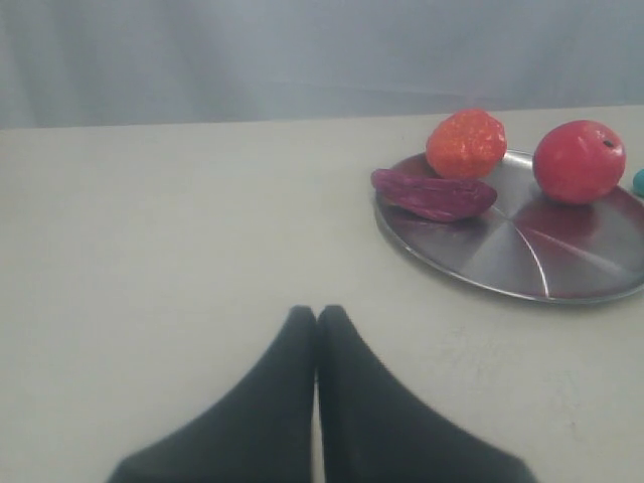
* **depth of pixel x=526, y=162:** 22.3 in
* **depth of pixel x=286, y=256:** 16.8 in
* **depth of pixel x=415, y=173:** 21.1 in
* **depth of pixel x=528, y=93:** 34.2 in
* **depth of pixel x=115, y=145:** 24.4 in
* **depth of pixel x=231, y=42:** 30.2 in
